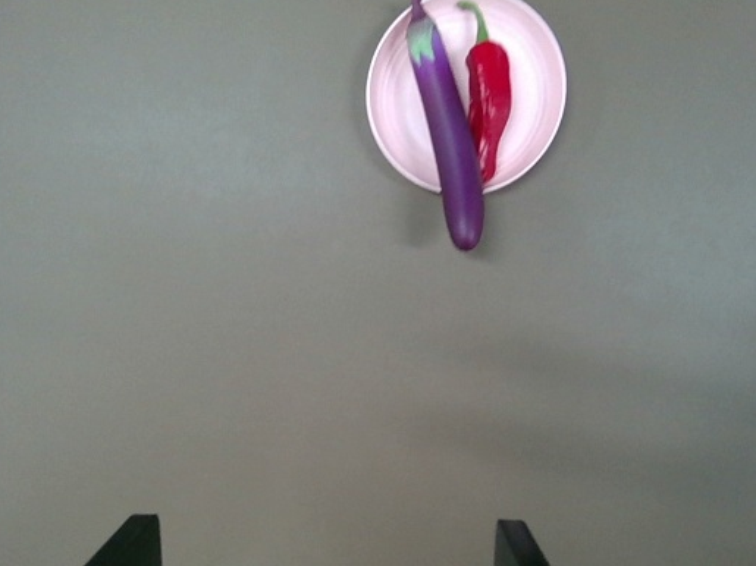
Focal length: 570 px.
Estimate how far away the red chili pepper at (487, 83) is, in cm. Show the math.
Real size ~ 15.8 cm
Edges: (481, 13), (496, 172)
Size in pixels = sqrt((496 - 481)**2 + (172 - 13)**2) = 160 px
Distance from the camera = focal length * real size / size in pixels = 570 * 15.8 / 160 = 56.3 cm
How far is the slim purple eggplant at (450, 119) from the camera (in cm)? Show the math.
Real size ~ 3.6 cm
Edges: (429, 124), (466, 116)
Size in pixels = sqrt((466 - 429)**2 + (124 - 116)**2) = 38 px
Distance from the camera = focal length * real size / size in pixels = 570 * 3.6 / 38 = 54.0 cm
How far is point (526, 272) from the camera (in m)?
0.618
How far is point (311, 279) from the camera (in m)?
0.630
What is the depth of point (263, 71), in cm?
59.6
